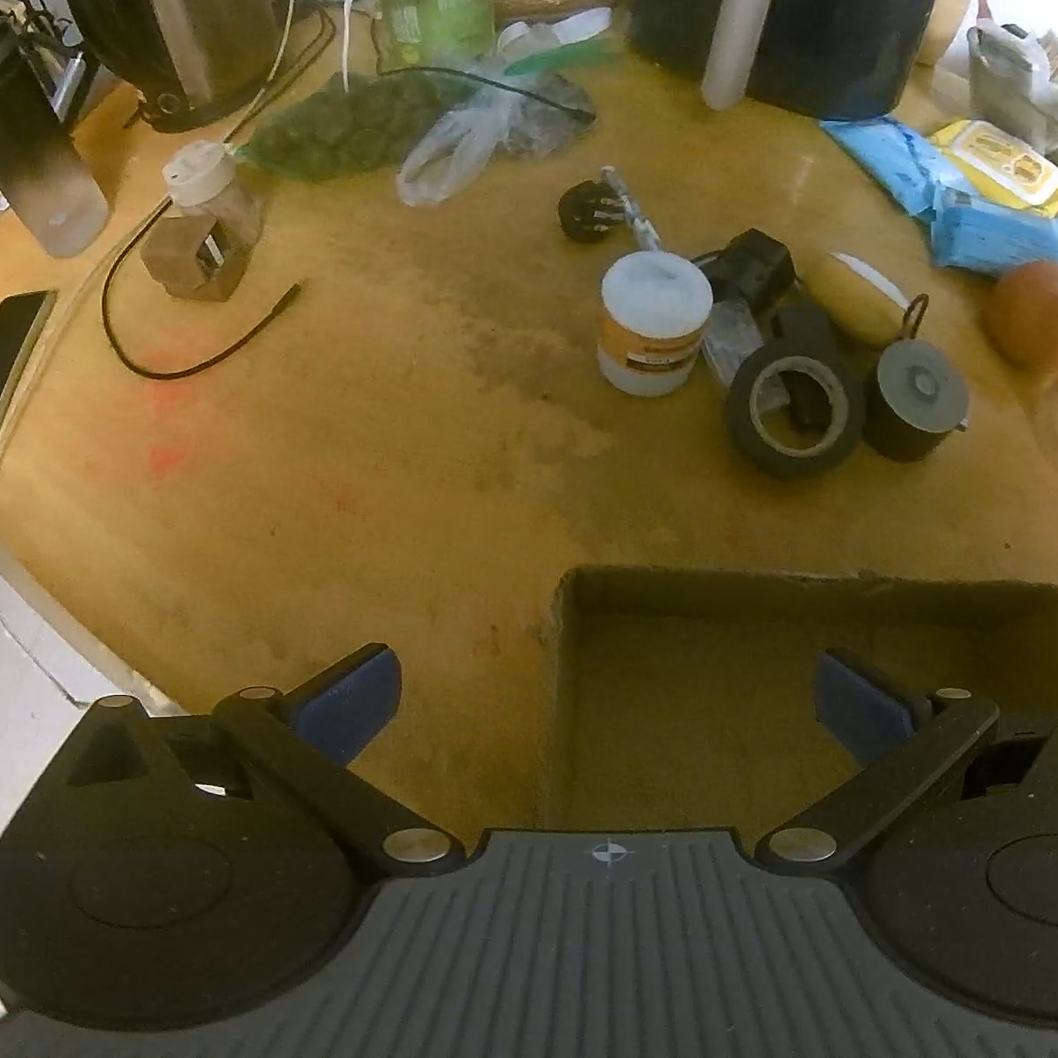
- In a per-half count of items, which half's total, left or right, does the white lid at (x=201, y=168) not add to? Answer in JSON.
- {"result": "right"}
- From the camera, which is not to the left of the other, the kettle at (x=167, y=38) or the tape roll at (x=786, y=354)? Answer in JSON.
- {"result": "the tape roll"}
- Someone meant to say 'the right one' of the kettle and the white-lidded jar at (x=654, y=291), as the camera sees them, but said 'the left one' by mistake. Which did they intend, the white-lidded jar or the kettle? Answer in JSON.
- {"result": "the white-lidded jar"}
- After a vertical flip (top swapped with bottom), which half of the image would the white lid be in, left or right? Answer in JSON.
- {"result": "left"}
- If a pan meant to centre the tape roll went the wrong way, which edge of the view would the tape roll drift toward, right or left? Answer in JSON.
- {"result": "right"}
